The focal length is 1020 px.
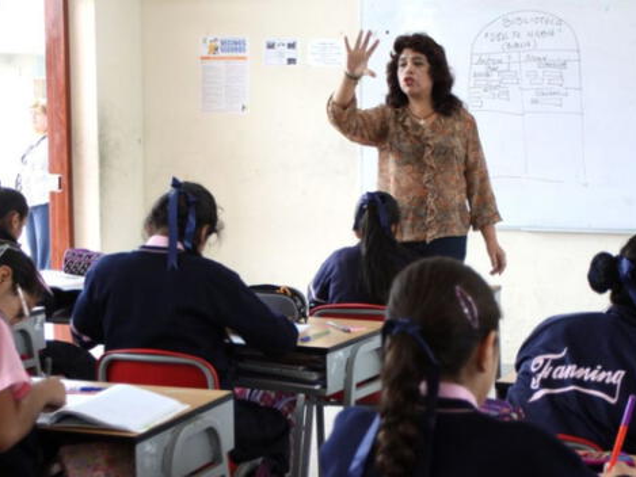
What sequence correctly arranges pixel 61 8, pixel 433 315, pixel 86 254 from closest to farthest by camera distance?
pixel 433 315 → pixel 86 254 → pixel 61 8

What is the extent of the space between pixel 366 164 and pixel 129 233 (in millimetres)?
1633

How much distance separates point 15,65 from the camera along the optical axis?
29.4 ft

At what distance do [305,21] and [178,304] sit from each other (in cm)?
360

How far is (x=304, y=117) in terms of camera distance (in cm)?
616

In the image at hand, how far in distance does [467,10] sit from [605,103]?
0.93m

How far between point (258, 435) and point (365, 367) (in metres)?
0.51

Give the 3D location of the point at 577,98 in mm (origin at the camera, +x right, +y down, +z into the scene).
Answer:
(1383, -750, 5400)

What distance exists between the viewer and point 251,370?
10.5 feet

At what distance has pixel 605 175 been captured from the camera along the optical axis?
212 inches

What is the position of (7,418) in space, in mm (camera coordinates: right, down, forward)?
(-615, 356, 2036)

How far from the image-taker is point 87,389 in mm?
2456

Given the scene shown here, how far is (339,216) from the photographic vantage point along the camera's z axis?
615 centimetres

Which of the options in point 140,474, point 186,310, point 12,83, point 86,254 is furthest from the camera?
point 12,83

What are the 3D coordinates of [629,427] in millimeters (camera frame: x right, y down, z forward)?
(603, 366, 1951)

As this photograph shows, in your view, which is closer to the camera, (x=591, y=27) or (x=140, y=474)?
(x=140, y=474)

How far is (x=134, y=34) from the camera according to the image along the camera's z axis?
649 cm

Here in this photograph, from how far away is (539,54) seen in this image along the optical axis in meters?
5.45

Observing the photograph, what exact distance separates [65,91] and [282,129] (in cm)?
132

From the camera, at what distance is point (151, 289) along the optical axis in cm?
286

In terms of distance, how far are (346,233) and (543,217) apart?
1.22m

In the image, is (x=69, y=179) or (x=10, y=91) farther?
(x=10, y=91)

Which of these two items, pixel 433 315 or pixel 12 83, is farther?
pixel 12 83
